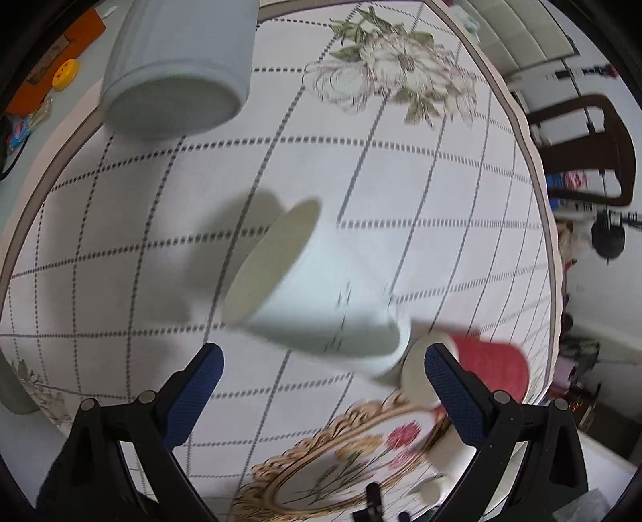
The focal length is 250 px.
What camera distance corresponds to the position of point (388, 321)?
0.388 ft

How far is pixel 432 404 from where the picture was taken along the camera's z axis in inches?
5.85

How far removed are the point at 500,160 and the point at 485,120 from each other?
0.151 ft

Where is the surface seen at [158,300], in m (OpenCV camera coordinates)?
(-0.107, 0.019, 0.134)

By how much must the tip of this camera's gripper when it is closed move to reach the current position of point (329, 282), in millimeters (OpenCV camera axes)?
(3, -31, -38)

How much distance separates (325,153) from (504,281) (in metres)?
0.235

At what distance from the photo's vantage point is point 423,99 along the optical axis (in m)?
0.158

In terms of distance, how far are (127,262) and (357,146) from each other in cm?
17.3

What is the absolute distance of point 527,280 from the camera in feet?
0.802

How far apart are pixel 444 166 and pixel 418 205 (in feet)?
0.154

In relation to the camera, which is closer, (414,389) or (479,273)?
(414,389)

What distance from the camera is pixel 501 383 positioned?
14.6 cm

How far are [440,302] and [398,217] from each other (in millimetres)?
86

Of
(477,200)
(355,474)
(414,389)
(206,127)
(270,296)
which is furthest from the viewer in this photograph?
(355,474)

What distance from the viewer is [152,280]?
131mm

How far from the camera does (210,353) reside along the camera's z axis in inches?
3.96

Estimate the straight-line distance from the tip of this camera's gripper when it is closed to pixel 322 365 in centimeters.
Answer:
5.7

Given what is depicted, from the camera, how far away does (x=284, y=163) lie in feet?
0.464

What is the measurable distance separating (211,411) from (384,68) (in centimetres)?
30.8

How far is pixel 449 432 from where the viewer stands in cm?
23.2

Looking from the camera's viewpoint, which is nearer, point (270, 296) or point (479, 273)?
point (270, 296)

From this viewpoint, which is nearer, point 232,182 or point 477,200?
point 232,182

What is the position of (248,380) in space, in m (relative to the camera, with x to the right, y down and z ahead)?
(-0.054, 0.079, 0.162)

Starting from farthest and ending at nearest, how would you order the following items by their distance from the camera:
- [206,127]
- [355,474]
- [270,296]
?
1. [355,474]
2. [206,127]
3. [270,296]

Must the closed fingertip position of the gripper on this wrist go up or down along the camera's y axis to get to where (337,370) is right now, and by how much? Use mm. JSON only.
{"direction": "down", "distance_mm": 41}

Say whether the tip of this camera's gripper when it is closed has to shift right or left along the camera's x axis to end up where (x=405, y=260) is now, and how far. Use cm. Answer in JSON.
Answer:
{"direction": "right", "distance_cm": 6.2}

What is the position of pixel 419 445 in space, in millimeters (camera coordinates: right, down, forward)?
(125, 225, 244)
